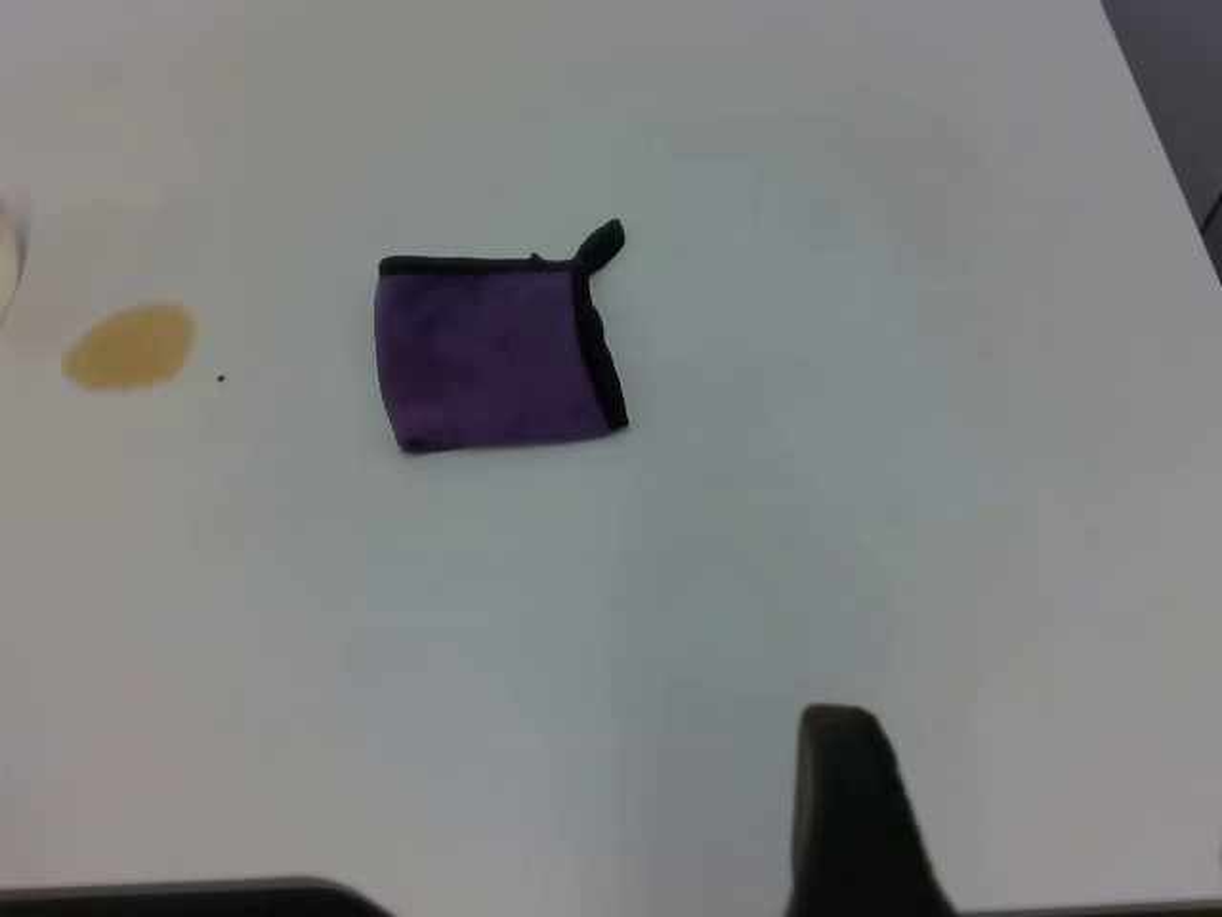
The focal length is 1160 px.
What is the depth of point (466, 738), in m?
0.485
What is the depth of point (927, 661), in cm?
50.2
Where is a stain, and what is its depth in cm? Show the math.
Position in the image: (128, 346)
Edges: (66, 372), (194, 329)
Size in pixels = √((194 - 66)² + (372 - 329)²) = 135 px
Real size ≈ 6.5 cm
Depth = focal length · real size / size in pixels = 1160 · 6.5 / 135 = 55.9 cm
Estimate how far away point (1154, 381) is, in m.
0.580
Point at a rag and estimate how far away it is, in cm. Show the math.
Position in the image: (501, 360)
Edges: (377, 347), (602, 330)
Size in pixels = √((602 - 377)² + (347 - 330)²) = 226 px
Real size ≈ 11.3 cm
Depth = focal length · real size / size in pixels = 1160 · 11.3 / 226 = 58.0 cm
